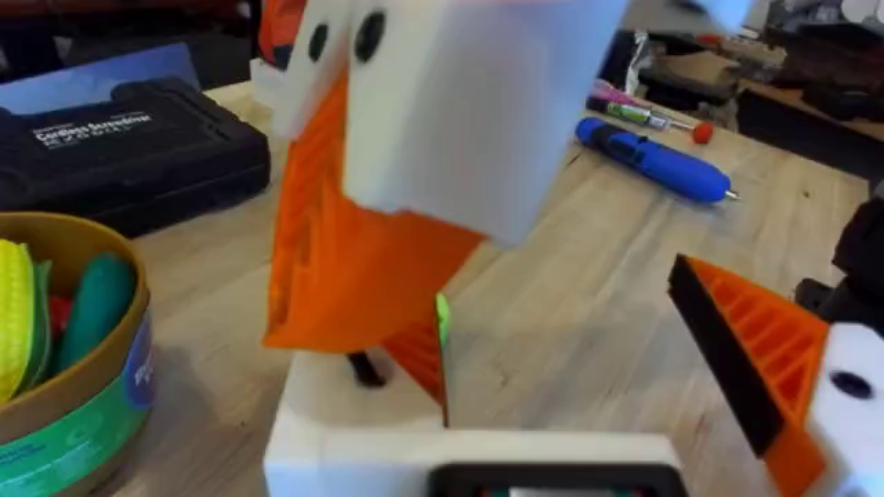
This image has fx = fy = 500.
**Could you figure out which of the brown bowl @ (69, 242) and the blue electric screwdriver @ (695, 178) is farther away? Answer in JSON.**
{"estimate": "blue electric screwdriver"}

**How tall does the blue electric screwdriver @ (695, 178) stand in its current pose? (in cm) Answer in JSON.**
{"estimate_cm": 4}

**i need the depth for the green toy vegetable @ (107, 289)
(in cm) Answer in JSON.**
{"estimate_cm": 24}

